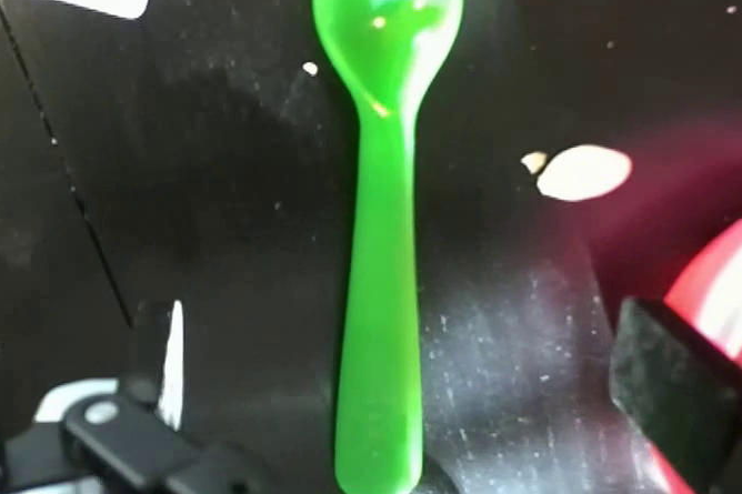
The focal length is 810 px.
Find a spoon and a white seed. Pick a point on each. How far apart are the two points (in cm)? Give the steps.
Spoon: at (385, 160), depth ≈ 19.4 cm
White seed: at (584, 171), depth ≈ 20.1 cm
Difference across the image ≈ 5.0 cm
Depth difference = 20.1 − 19.4 = 0.7 cm
Distance = √(difference across the image² + depth difference²) = √(5.0² + 0.7²) = 5.0 cm
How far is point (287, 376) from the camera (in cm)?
21.1
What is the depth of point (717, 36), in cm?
19.5
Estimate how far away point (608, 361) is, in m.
0.214
